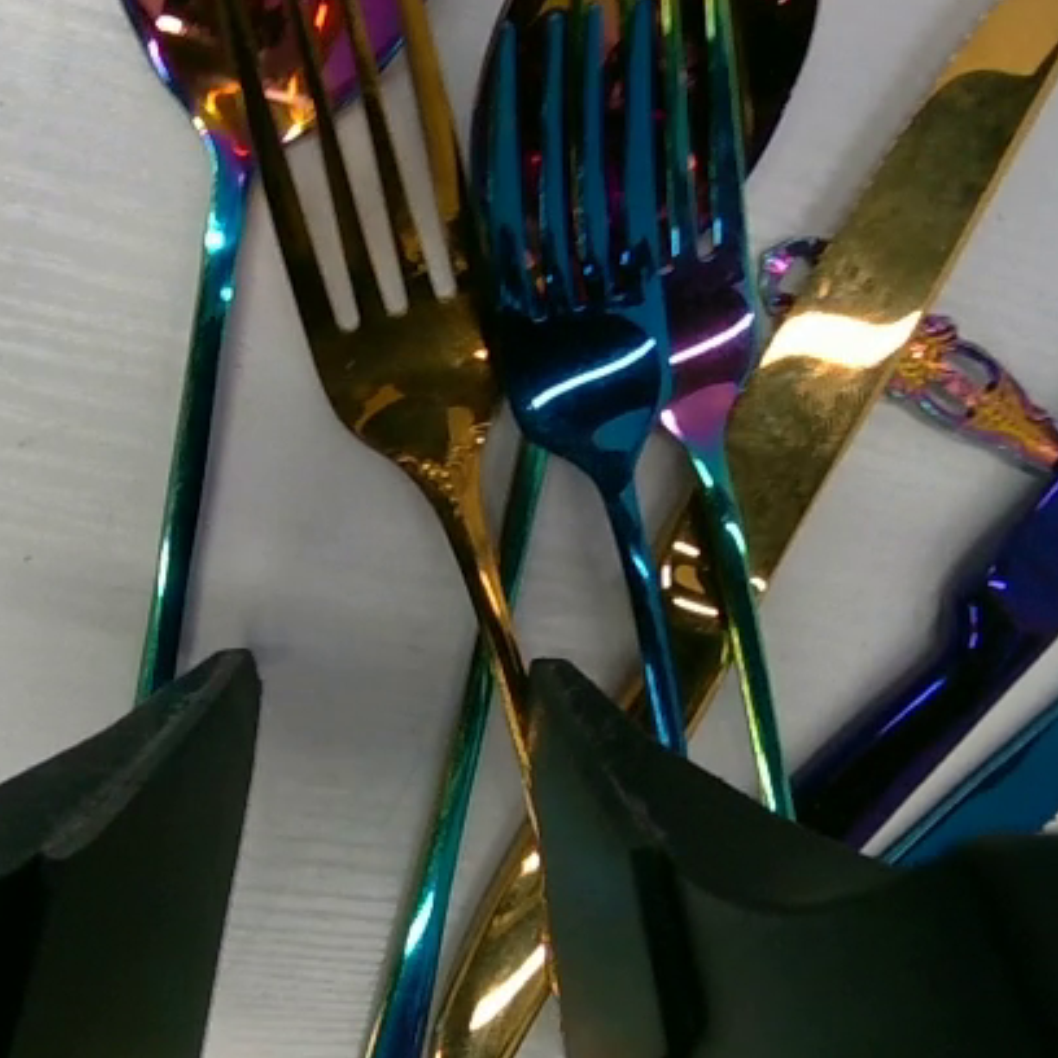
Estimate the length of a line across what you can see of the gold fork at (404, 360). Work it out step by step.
True size ~ 2.2 cm
Opposite edges: (322, 382), (482, 341)
Apparent size = sqrt((482 - 322)**2 + (382 - 341)**2) = 165 px
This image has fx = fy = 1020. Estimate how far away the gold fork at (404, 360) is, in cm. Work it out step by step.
Depth = focal length * true size / apparent size = 1020 * 2.2 / 165 = 13.6 cm
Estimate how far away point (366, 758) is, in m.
0.161
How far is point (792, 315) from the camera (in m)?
0.143
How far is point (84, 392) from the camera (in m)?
0.135
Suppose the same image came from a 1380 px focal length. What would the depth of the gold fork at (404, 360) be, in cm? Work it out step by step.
Depth = focal length * true size / apparent size = 1380 * 2.2 / 165 = 18.4 cm
